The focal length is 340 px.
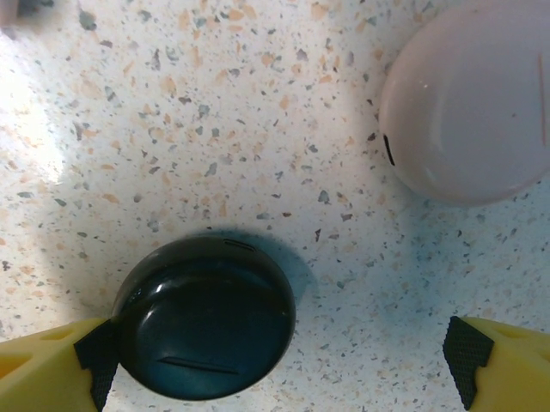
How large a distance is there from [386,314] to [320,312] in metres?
0.024

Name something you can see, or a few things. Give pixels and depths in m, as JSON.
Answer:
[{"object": "black case", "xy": [204, 318], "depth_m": 0.084}, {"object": "pale case", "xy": [468, 103], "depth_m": 0.075}]

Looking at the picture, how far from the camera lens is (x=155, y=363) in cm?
8.6

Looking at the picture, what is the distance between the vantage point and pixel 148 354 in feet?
0.279

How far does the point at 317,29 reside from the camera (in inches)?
3.15

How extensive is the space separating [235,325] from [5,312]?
67 millimetres

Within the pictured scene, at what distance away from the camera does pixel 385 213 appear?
4.02 inches

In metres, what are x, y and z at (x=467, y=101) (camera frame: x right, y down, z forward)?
(0.043, -0.024, 0.074)

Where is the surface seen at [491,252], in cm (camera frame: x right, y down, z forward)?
(7.4, 1.5, 11.5)

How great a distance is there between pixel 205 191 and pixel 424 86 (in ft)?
0.194

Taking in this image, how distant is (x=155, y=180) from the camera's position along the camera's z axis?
88 millimetres

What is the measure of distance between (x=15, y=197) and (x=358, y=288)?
0.332ft

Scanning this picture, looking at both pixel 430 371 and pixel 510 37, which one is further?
pixel 430 371

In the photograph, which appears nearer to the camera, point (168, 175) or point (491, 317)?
point (168, 175)

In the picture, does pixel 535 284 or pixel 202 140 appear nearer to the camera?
pixel 202 140

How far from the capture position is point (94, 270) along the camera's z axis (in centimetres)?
9.5

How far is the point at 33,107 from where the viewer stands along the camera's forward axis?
0.252ft

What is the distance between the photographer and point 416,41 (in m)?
0.078
